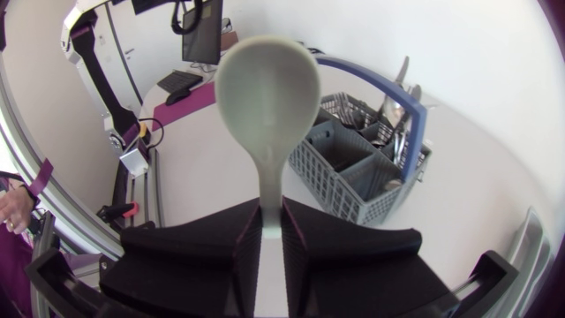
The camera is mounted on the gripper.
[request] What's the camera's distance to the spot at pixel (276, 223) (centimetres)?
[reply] Its depth is about 9.3 centimetres.
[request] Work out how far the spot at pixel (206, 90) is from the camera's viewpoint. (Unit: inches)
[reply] Roughly 32.1 inches from the viewpoint.
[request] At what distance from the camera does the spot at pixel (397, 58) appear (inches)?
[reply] 24.5 inches from the camera.
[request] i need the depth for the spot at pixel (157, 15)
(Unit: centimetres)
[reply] Its depth is about 182.8 centimetres.
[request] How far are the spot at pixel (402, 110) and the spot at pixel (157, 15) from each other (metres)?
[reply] My estimate is 2.846 metres.
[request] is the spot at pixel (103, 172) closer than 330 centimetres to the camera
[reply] Yes
